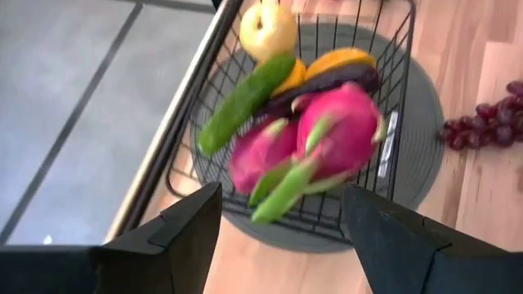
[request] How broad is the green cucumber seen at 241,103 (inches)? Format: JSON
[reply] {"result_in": 1.4}
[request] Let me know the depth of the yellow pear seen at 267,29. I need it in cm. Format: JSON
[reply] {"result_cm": 32.2}
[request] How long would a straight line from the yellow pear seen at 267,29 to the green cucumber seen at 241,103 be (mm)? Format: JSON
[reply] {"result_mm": 99}
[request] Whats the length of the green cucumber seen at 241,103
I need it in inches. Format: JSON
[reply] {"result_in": 6.1}
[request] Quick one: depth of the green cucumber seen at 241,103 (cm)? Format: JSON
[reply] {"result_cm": 30.8}
